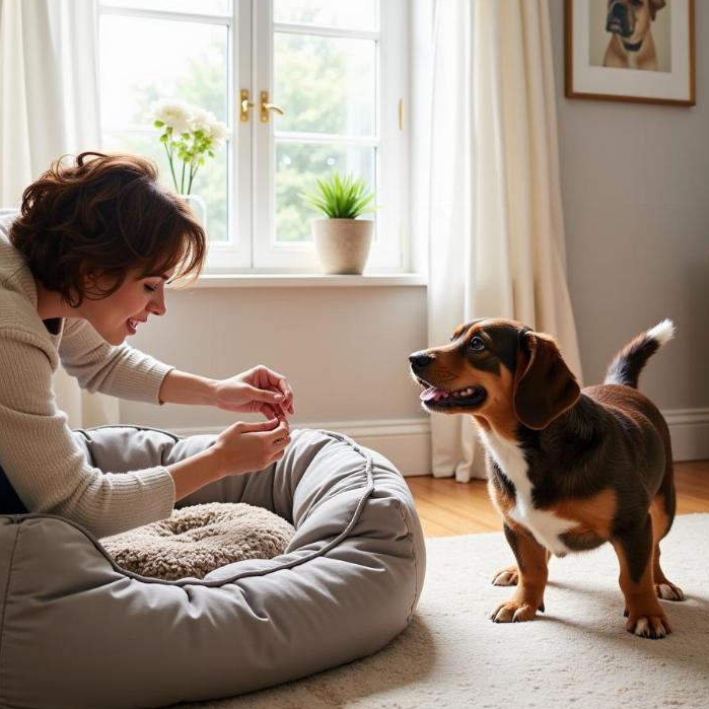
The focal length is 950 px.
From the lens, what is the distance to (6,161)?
116 inches

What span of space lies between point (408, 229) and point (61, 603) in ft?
8.63

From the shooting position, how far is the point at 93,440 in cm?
244

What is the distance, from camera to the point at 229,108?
354 cm

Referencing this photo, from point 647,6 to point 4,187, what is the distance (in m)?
2.64

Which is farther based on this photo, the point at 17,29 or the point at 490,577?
the point at 17,29

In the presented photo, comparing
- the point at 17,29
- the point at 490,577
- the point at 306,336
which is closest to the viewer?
the point at 490,577

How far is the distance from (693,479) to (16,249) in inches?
110

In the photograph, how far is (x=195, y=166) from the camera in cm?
332

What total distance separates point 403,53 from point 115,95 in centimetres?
114

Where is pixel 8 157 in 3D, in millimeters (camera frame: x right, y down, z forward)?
(-1071, -609, 2940)

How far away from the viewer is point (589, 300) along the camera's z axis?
3896mm

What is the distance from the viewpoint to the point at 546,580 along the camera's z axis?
202 cm

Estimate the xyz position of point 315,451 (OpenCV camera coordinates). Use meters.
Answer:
(-0.09, 0.23, 2.29)

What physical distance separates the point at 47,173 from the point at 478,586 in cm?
129

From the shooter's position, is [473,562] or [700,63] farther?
[700,63]

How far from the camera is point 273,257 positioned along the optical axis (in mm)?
3601

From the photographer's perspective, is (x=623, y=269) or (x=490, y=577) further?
(x=623, y=269)

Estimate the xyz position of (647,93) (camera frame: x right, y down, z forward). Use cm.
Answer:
(121, -107, 391)

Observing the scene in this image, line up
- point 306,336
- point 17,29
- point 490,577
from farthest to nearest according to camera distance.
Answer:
1. point 306,336
2. point 17,29
3. point 490,577

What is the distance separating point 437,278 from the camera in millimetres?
3527

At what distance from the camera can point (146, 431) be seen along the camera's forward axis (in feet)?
8.39

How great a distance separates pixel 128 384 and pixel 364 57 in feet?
6.77
